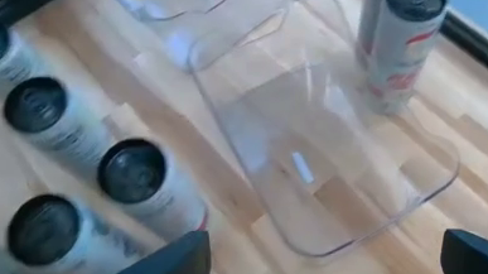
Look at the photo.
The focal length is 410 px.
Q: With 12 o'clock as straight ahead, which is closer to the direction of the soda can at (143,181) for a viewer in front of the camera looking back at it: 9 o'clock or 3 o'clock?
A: 3 o'clock.
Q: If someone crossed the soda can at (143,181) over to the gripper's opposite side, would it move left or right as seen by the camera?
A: Right.
